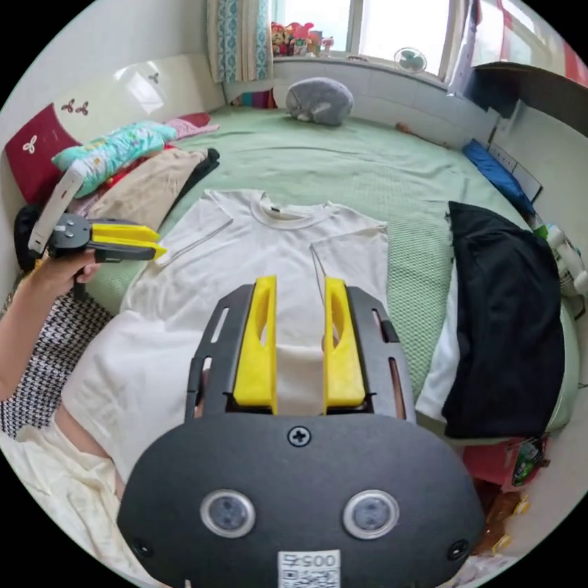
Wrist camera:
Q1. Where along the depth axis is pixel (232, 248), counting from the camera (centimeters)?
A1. 38.9

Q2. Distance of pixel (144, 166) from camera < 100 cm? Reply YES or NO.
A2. YES

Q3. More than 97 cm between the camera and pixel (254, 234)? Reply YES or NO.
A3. NO

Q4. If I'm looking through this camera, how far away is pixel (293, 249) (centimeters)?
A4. 37.6

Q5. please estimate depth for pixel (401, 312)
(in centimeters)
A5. 30.1

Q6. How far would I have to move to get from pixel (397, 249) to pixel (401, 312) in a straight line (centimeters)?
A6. 14.3

